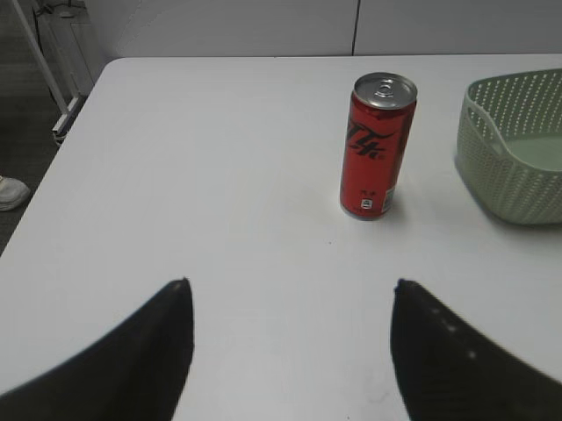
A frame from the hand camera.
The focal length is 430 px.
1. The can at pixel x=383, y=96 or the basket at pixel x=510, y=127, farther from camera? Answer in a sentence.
Of the can at pixel x=383, y=96 and the basket at pixel x=510, y=127, the one sitting further away is the basket.
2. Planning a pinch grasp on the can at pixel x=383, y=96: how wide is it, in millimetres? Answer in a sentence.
The span of the can at pixel x=383, y=96 from edge to edge is 51 millimetres.
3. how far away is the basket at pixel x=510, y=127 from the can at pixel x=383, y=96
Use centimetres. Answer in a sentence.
The can at pixel x=383, y=96 and the basket at pixel x=510, y=127 sit about 25.0 centimetres from each other.
